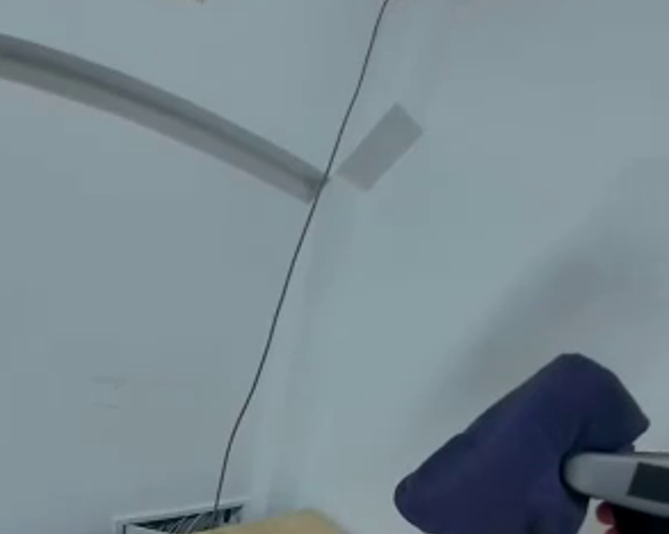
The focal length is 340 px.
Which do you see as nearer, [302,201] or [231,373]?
[231,373]

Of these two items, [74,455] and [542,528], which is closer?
[542,528]

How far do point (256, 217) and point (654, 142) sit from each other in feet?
2.296

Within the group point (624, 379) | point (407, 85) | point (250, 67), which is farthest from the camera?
point (407, 85)

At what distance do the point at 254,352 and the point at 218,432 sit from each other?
0.191 meters

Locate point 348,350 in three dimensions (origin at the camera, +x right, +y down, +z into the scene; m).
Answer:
(0.028, 0.176, 0.724)

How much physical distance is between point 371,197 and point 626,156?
51.2cm

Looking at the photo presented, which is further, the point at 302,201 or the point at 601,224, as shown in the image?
the point at 302,201

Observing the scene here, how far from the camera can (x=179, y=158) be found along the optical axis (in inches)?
24.30

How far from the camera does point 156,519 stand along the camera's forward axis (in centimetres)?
55.8

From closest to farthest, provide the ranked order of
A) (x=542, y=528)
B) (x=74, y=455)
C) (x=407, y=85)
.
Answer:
(x=542, y=528)
(x=74, y=455)
(x=407, y=85)

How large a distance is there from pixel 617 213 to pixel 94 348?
84.5 centimetres

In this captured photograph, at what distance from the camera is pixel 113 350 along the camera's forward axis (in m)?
0.548

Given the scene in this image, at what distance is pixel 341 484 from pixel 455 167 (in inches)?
27.43

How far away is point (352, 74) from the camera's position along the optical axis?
789mm

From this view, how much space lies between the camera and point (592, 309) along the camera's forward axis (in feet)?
1.327

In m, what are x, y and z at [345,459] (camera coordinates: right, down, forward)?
(0.018, 0.403, 0.647)

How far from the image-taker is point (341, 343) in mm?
746

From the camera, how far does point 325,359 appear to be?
769mm

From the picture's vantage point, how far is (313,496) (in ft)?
2.243

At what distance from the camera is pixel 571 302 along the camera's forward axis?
0.429 meters

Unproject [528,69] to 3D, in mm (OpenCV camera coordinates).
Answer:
(351, -402, 602)

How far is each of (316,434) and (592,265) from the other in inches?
25.67
